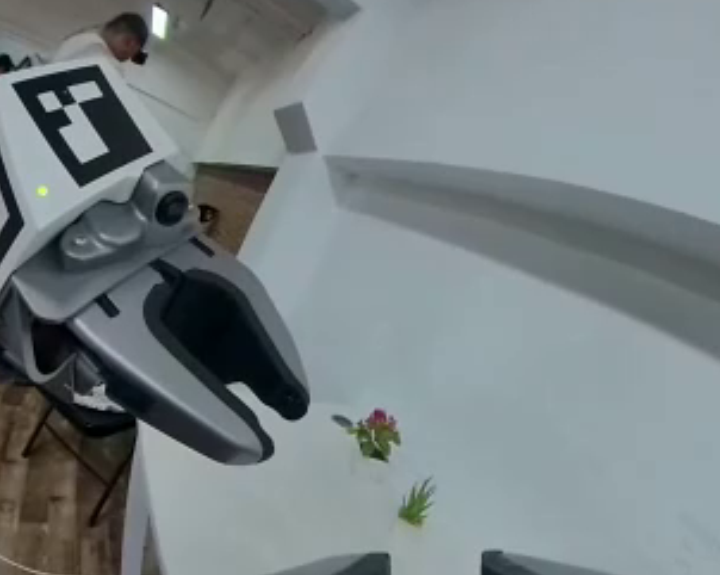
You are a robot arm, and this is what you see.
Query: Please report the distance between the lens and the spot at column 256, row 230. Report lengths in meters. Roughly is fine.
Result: 1.67 meters
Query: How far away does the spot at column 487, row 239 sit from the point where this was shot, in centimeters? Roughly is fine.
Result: 89 centimeters
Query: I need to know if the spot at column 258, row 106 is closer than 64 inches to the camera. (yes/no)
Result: no
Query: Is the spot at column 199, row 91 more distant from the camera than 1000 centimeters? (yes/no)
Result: no
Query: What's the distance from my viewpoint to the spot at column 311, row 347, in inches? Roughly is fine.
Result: 52 inches
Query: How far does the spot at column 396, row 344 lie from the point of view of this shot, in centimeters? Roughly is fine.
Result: 100 centimeters
